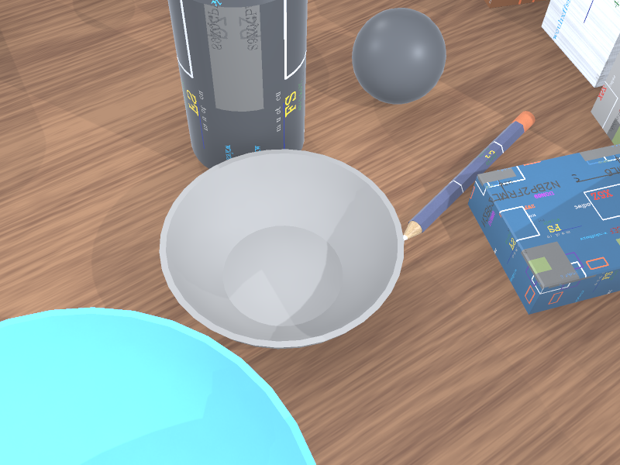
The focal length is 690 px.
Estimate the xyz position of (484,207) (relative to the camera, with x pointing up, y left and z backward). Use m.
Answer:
(0.013, -0.093, -0.366)

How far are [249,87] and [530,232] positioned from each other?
15.6 centimetres

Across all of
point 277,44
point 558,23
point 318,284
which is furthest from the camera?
point 558,23

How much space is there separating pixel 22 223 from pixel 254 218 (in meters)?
0.126

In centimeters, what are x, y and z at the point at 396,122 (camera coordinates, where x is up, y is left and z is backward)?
(6.8, -5.3, -42.5)

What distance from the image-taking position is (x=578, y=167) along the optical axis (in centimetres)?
36.9

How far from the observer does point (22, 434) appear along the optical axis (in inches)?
11.33

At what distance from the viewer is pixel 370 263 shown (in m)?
0.342

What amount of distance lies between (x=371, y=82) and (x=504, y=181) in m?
0.101

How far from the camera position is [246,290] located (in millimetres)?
345

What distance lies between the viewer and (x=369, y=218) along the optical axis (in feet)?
1.149

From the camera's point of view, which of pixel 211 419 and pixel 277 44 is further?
pixel 277 44

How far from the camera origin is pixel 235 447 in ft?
0.906

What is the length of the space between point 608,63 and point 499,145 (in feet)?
0.327

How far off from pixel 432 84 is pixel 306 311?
0.164 meters

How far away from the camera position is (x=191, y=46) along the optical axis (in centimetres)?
32.2

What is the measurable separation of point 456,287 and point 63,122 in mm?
253

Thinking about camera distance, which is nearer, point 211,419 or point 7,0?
point 211,419

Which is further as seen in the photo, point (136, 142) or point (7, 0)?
point (7, 0)

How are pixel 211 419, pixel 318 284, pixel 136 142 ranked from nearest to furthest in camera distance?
pixel 211 419
pixel 318 284
pixel 136 142

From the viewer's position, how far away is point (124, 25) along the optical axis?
0.475 metres

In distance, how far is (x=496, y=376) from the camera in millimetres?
324

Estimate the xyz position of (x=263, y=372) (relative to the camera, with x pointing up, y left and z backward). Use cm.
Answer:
(-6.6, 2.2, -32.3)
